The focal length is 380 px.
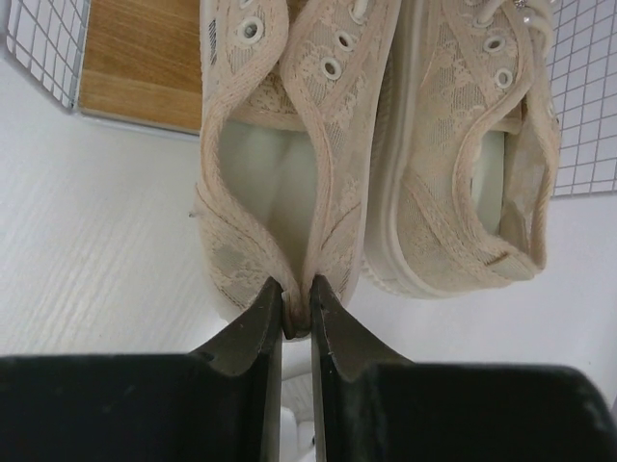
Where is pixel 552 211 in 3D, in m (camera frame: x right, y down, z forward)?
(0.192, -0.018, 0.293)

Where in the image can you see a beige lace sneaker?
(280, 192)

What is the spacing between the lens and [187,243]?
21.4 centimetres

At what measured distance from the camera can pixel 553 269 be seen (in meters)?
0.296

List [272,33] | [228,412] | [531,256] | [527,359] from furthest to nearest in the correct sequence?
1. [527,359]
2. [531,256]
3. [272,33]
4. [228,412]

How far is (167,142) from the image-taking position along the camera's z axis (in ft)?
0.685

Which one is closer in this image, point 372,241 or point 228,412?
point 228,412

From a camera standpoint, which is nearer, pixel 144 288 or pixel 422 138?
pixel 422 138

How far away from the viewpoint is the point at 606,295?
0.315m

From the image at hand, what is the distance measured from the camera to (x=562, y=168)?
9.84 inches

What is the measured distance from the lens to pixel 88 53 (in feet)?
0.606

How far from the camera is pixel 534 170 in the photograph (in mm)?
183

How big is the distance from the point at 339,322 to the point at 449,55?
0.460 ft

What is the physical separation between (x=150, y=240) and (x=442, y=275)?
15.4 centimetres

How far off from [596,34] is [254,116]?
0.250 metres

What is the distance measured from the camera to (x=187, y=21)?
0.198 m

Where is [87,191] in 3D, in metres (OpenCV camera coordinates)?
(-0.117, -0.023, 0.198)

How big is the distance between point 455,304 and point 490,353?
0.167ft
